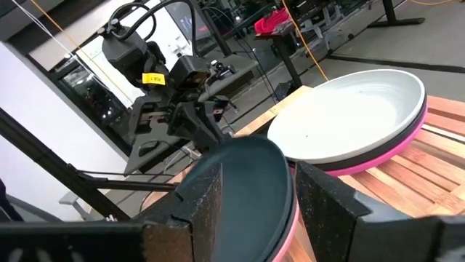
Q1. Left/right offset of the pink plate at column 401, row 148 with respect to the end effector?
(A) right by 15.6 cm
(B) left by 15.6 cm
A1. (A) right by 15.6 cm

